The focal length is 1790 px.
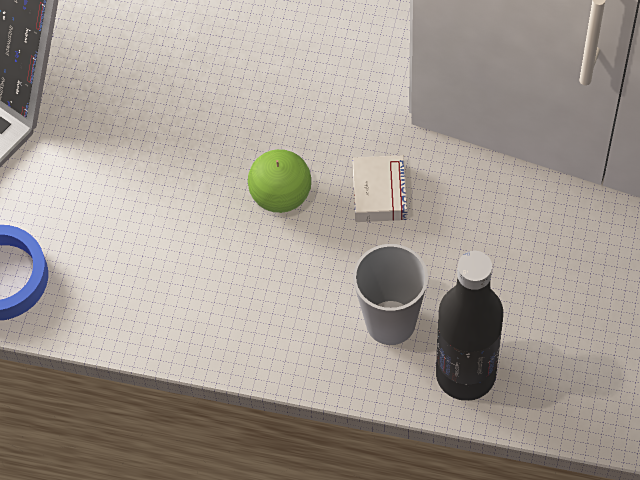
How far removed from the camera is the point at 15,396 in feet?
8.658

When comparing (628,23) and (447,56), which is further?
(447,56)

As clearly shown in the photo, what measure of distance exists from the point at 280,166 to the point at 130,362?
0.250 m

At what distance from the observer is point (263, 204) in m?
1.836

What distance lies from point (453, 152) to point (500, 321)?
0.996 feet

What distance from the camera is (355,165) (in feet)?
6.124

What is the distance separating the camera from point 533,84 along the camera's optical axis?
1.755 m

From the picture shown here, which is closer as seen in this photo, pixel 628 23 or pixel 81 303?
pixel 628 23

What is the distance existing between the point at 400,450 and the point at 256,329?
82.0 centimetres

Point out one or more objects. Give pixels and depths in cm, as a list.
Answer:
- cup (390,288): 179.1 cm

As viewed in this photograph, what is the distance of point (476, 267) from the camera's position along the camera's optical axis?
1569mm

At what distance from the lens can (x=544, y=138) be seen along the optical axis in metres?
1.831

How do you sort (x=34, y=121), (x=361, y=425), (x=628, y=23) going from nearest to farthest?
1. (x=628, y=23)
2. (x=361, y=425)
3. (x=34, y=121)

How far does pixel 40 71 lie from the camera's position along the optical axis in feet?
6.121

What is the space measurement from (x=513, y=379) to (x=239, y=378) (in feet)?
0.893

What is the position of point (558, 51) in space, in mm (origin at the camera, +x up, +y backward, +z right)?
(179, -1692, 226)

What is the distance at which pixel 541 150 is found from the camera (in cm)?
185.3

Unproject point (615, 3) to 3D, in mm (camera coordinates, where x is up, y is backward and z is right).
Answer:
(211, -1595, 264)
